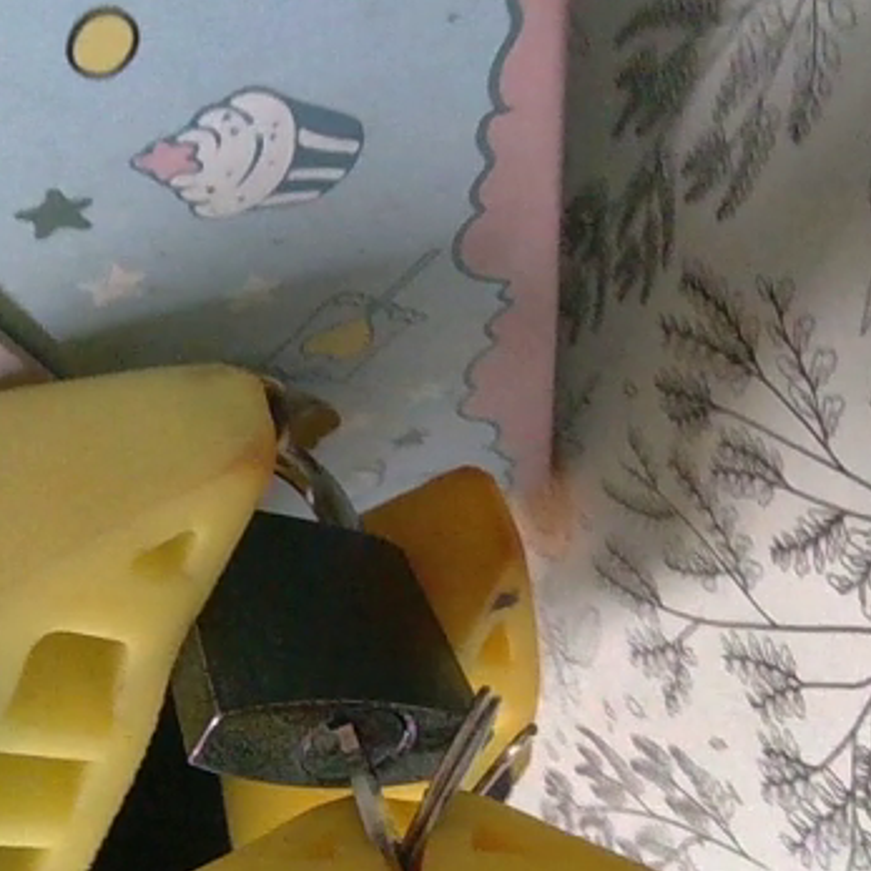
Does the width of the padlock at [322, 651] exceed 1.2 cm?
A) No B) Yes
B)
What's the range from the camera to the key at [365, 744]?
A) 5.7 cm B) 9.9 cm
B)
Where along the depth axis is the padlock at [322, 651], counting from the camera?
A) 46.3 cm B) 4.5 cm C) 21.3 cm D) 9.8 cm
D)
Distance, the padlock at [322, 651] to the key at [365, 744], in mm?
11 mm
